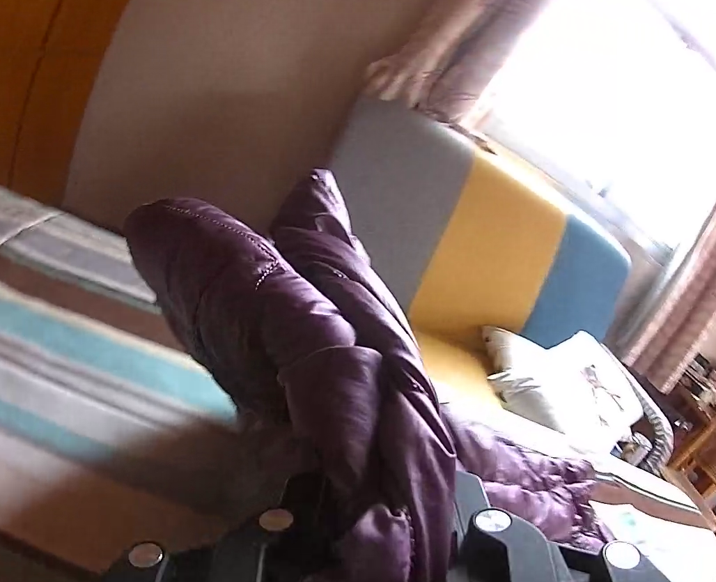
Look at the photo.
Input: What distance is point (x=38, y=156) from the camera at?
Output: 3.6 feet
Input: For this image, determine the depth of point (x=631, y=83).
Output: 4.4 feet
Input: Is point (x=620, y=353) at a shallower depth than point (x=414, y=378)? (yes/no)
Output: no
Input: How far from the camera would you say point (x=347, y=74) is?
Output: 4.2 feet
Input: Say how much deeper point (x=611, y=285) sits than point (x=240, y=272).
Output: 4.0 feet
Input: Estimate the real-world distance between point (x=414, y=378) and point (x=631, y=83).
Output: 6.1 feet
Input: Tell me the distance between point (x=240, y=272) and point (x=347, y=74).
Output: 4.4 feet
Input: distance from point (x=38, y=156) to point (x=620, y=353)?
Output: 7.7 feet
